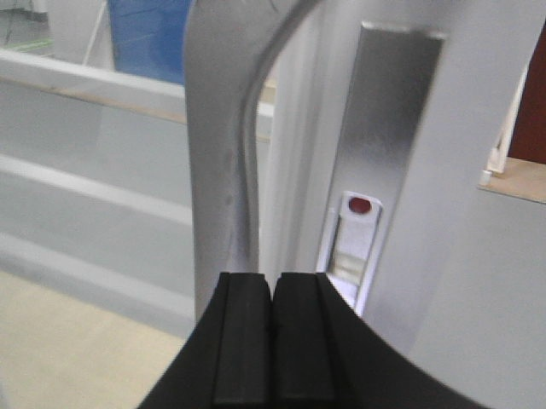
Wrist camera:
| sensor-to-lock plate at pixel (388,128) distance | 0.23 meters |
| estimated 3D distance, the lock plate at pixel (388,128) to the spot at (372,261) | 0.08 meters |
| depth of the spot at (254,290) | 0.10 meters |
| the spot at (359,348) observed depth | 0.08 meters |
